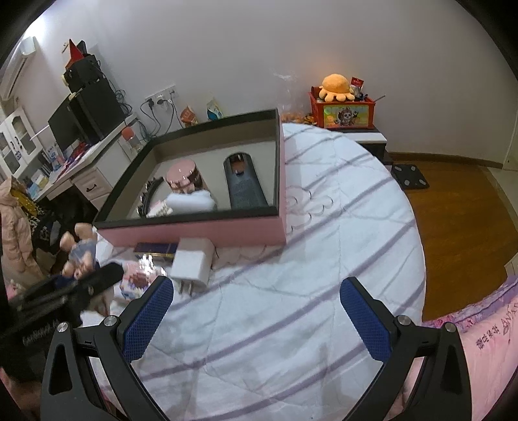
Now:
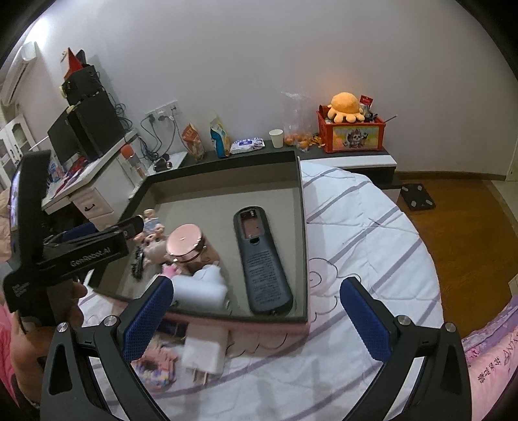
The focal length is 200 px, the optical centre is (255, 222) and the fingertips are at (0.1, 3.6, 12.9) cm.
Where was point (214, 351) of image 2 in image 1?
[199, 259]
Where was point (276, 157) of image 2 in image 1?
[260, 116]
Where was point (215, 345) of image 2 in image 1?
[201, 254]
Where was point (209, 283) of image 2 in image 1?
[200, 196]
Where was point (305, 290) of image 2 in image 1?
[275, 188]
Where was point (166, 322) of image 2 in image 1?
[160, 246]
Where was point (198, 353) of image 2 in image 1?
[185, 263]
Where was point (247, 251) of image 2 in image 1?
[233, 181]
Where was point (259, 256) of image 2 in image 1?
[243, 183]
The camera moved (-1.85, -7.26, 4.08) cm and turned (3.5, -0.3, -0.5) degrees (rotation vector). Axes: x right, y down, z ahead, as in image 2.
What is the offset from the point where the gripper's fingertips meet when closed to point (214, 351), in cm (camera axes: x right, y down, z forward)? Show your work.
Same point in image 1: (199, 259)
Lens distortion: too large to triangulate
Estimated depth ≈ 15.8 cm
Right of the camera ≈ -3.9 cm
Down from the camera ≈ 12.2 cm
Offset = (right, down, depth) − fingertips = (-3.9, 12.2, 15.8) − (0.1, 3.6, 12.9) = (-4.0, 8.6, 2.9) cm
Between the fingers? no
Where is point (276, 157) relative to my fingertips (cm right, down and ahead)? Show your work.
Same point in image 1: (260, 116)
Lens distortion: too large to triangulate
Estimated depth ≈ 28.8 cm
Right of the camera ≈ 3.2 cm
Down from the camera ≈ -9.7 cm
Offset = (right, down, depth) − fingertips = (3.2, -9.7, 28.8) − (0.1, 3.6, 12.9) = (3.1, -13.3, 15.9) cm
Between the fingers? no
